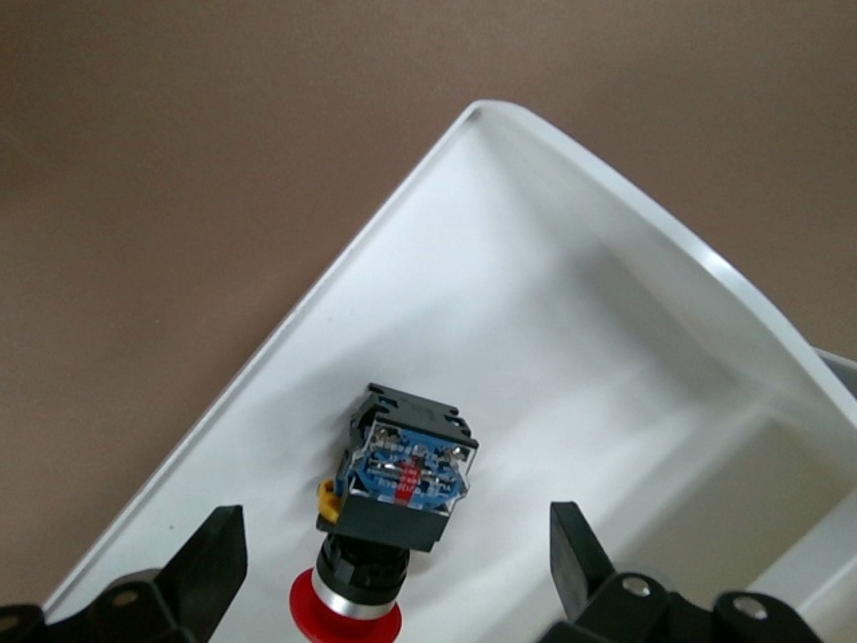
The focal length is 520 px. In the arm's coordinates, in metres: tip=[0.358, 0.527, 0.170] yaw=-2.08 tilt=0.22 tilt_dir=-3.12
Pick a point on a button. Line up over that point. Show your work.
Button: pixel (399, 489)
Going straight down, the gripper lands at: (397, 512)
Gap right in the image ≈ 0.001 m
Gap up in the image ≈ 0.013 m
Image right, in the arm's axes = (cos(yaw), sin(yaw)) = (cos(-2.08), sin(-2.08)) = (-0.487, -0.873)
Image up, in the arm's axes = (-sin(yaw), cos(yaw)) = (0.873, -0.487)
Move = gap right · image right + gap up · image up = 0.001 · (-0.487, -0.873) + 0.013 · (0.873, -0.487) = (0.011, -0.007) m
New position = tip + move = (0.358, 0.527) + (0.011, -0.007) = (0.369, 0.520) m
Distance to move = √(0.011² + (-0.007)²) = 0.013 m
Lined up already (within 0.02 m)? 0.013 < 0.02, so yes
